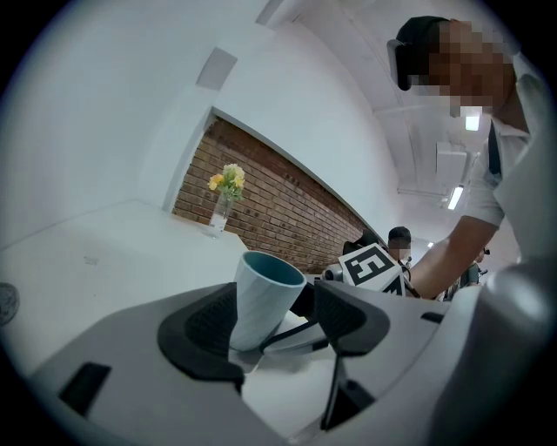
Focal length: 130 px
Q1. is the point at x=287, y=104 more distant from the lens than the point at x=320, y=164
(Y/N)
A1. N

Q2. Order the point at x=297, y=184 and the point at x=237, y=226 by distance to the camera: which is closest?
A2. The point at x=237, y=226

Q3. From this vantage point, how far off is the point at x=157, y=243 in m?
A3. 0.284 m

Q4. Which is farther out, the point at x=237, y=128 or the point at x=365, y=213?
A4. The point at x=365, y=213

